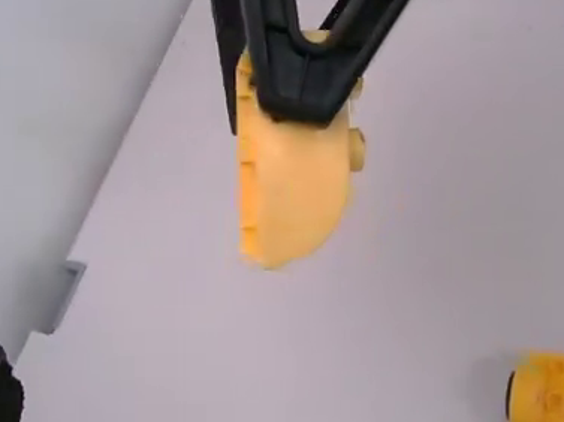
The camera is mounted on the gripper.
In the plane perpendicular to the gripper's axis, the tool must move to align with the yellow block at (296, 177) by zero centimetres to the right and two centimetres up.
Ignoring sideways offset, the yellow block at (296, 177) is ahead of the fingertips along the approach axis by three centimetres.
